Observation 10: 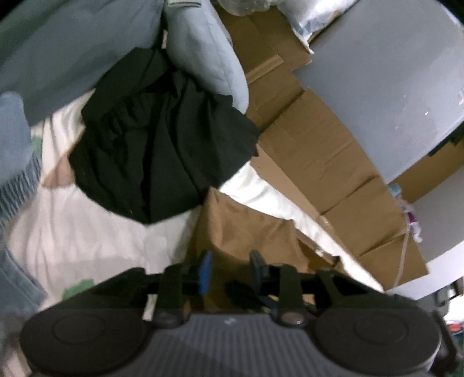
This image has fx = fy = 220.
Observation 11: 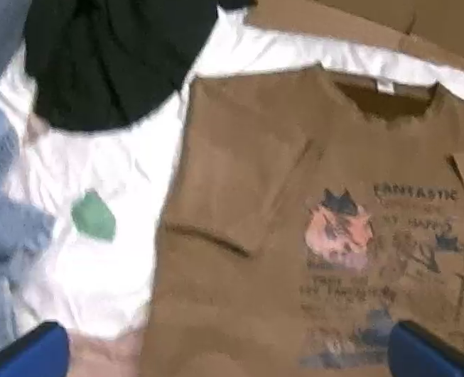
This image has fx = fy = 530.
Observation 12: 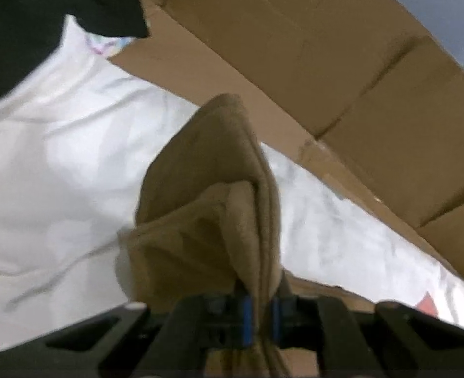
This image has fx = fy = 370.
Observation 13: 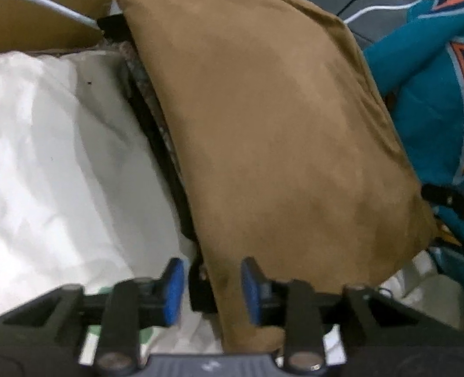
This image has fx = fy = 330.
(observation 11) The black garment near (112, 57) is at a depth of 65.9cm.
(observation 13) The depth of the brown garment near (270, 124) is 20.1cm.
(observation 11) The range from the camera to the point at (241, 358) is 52.1cm.
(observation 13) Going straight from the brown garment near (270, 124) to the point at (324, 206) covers 6.3cm.
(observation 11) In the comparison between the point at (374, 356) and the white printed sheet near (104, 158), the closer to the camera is the point at (374, 356).
